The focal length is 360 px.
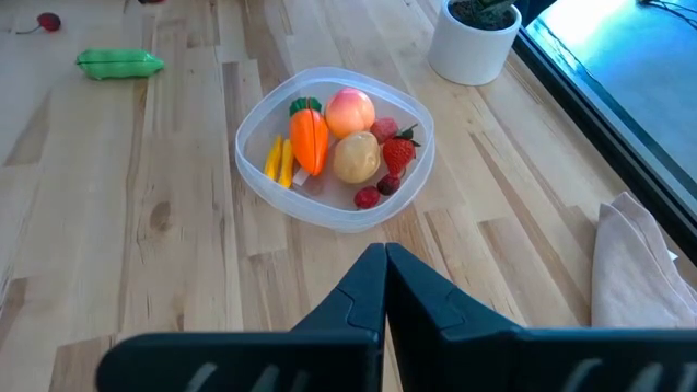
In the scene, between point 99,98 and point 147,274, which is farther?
point 99,98

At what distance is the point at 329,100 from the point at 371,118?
0.172 feet

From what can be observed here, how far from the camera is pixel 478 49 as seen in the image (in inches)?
17.78

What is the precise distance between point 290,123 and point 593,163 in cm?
35.5

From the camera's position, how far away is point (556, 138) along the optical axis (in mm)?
435

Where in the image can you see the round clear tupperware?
[335, 147]

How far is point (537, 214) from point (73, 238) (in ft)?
1.450

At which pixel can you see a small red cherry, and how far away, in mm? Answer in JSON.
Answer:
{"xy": [48, 22], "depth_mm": 478}

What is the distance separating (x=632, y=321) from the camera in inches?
11.33

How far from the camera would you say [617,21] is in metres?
2.308

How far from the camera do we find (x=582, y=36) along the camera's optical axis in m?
2.160

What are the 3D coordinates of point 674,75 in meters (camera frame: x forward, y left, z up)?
(1.992, -1.860, 0.690)

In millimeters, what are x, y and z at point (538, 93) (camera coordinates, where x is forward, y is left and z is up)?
(487, -264, 142)

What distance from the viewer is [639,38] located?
2198mm

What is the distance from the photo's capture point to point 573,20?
2265 millimetres

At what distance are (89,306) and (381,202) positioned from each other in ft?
0.858

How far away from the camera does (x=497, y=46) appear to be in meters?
0.452

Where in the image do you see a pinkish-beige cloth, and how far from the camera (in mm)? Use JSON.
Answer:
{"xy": [638, 262], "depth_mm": 319}

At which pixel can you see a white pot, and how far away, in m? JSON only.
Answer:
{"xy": [476, 37], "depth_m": 0.439}

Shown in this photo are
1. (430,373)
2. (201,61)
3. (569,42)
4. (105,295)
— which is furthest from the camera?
(569,42)

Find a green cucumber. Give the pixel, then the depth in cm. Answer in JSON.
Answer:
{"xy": [122, 65], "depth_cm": 42.2}

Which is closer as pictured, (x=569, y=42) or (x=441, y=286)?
(x=441, y=286)
